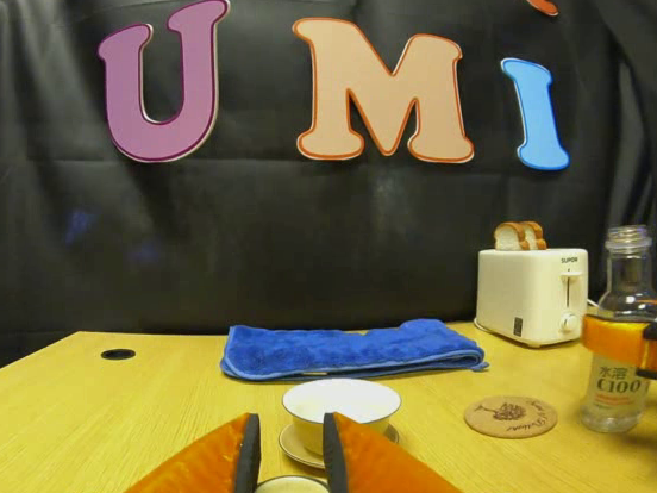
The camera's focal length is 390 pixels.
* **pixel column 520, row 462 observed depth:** 9 in
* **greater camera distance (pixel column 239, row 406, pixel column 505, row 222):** Pixel column 505, row 222
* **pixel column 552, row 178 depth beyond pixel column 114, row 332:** 4 in
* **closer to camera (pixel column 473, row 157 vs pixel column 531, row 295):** Pixel column 531, row 295
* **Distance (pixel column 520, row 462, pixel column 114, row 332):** 26 in
